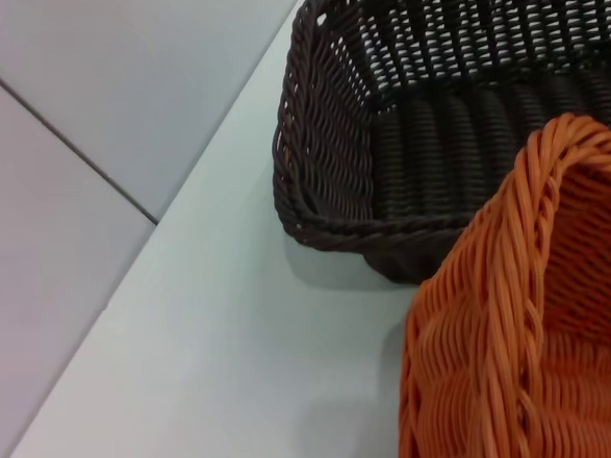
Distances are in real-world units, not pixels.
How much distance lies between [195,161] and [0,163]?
0.200 meters

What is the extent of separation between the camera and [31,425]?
1.532 ft

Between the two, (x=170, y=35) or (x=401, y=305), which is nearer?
(x=401, y=305)

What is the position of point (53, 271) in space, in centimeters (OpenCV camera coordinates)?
(-18.2, 3.0, 46.0)

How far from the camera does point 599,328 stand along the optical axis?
32.3 cm

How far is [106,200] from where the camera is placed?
19.53 inches

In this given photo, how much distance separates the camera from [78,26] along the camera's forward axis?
448 millimetres

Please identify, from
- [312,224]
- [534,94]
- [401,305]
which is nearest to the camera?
[312,224]

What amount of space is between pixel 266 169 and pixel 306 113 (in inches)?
4.76

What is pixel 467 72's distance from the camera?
500 mm

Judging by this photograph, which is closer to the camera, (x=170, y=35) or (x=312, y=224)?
(x=312, y=224)

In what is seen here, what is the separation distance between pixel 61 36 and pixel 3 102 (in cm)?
6.4

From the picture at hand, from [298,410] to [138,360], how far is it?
0.137 m

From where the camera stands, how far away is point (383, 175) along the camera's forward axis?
0.471m

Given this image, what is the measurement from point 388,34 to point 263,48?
0.195m

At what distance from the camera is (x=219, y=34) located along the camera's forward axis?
23.06 inches

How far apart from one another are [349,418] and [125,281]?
23.5 centimetres

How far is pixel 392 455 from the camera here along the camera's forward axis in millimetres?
363

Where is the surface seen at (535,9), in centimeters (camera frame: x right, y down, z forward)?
(16.9, -16.1, 47.2)

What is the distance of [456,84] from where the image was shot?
0.505 m

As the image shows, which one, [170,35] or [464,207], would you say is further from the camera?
[170,35]

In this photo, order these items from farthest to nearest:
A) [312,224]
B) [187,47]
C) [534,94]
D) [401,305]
[187,47], [534,94], [401,305], [312,224]

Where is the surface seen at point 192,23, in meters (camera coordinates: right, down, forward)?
(-0.098, -0.178, 0.550)
